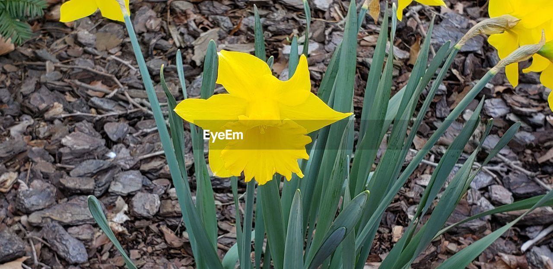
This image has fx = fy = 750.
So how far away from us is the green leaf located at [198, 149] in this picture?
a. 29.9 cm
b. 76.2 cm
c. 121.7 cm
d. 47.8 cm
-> d
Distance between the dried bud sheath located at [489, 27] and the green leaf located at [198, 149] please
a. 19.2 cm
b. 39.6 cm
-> a
